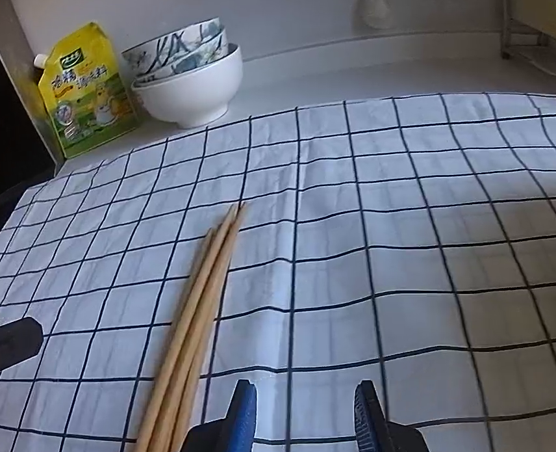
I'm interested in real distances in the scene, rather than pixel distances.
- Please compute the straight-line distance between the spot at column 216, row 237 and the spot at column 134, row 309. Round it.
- 7 centimetres.
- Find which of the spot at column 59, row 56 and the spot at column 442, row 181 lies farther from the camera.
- The spot at column 59, row 56.
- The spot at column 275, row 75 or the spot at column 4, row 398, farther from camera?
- The spot at column 275, row 75.
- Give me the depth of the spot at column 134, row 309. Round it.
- 25 centimetres.
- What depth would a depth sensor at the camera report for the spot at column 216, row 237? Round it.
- 27 centimetres.
